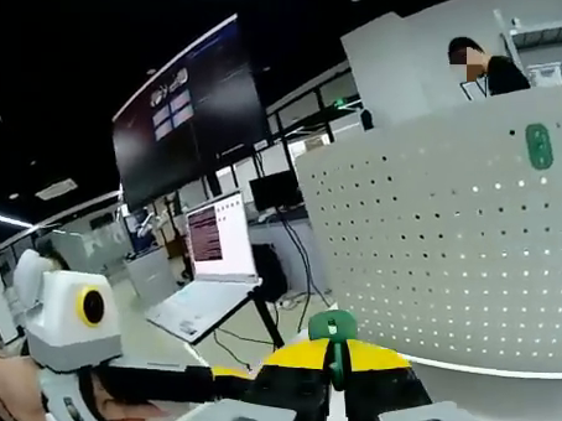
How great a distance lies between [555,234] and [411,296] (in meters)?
0.215

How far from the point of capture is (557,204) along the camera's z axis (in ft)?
0.469

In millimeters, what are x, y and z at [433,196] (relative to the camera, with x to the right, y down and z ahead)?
(169, -17, 256)

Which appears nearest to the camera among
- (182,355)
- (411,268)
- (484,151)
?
(484,151)

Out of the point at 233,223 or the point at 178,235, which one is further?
the point at 178,235

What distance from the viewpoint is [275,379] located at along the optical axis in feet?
0.227

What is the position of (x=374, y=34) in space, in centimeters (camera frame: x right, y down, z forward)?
(93.1, -200.0, 231.3)

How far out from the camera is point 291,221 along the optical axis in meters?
2.517

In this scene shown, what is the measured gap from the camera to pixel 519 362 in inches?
7.66

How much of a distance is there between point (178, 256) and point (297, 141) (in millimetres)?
3009

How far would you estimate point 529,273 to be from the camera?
0.180 m

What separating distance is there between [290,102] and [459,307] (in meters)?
4.556

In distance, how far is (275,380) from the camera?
68 millimetres

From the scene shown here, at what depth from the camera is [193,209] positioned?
0.854m

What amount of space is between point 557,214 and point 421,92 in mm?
2615

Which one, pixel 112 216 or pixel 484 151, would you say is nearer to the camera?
pixel 484 151

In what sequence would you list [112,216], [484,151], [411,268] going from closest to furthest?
1. [484,151]
2. [411,268]
3. [112,216]

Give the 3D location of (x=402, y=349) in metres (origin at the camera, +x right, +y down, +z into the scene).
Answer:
(0.194, 0.236, 0.359)

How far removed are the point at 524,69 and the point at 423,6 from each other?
1.470 meters

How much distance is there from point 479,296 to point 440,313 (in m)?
0.067

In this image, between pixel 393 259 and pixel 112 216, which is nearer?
pixel 393 259

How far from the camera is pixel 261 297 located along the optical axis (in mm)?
830

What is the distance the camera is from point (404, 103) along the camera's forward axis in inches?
91.83
